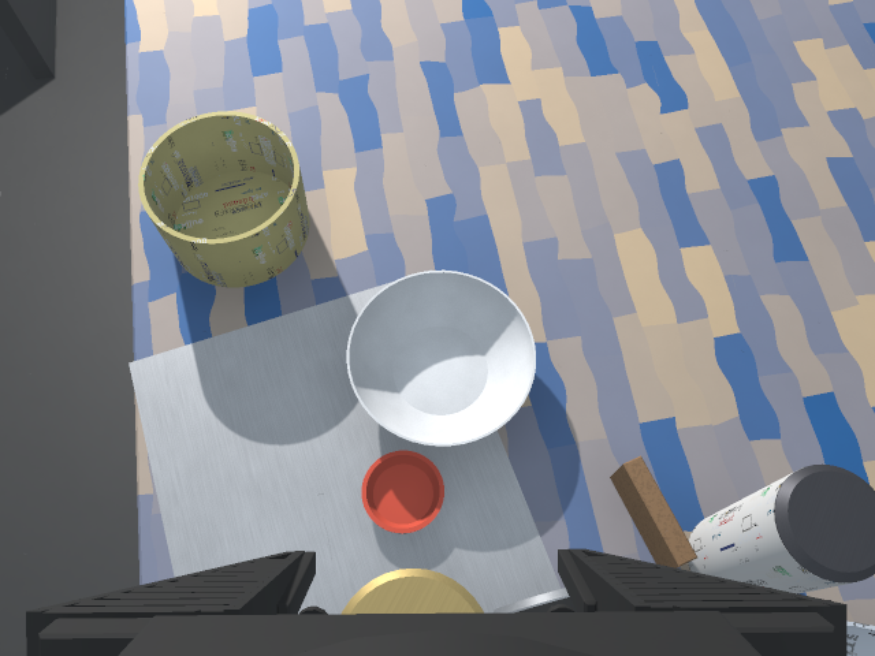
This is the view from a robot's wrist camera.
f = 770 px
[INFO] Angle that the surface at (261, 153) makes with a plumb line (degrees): 2
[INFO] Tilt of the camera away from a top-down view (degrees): 24
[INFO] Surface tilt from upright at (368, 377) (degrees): 47
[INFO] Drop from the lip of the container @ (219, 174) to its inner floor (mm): 61
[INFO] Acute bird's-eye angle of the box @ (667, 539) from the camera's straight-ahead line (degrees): 27
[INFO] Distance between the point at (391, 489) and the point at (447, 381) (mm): 80
